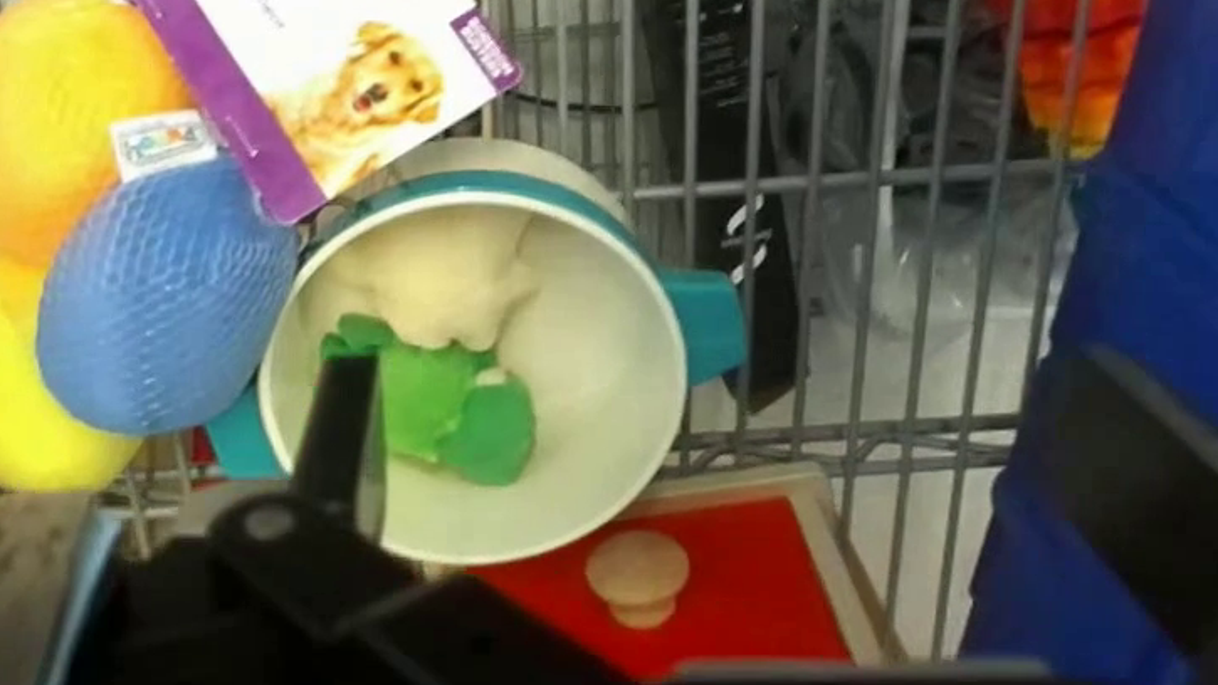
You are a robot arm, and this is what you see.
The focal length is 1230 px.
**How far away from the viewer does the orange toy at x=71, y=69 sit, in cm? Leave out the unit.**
31.6

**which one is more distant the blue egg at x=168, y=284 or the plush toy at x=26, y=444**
plush toy

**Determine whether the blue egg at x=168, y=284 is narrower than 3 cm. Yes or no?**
no

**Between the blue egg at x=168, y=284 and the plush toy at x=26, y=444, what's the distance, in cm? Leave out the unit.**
8.6

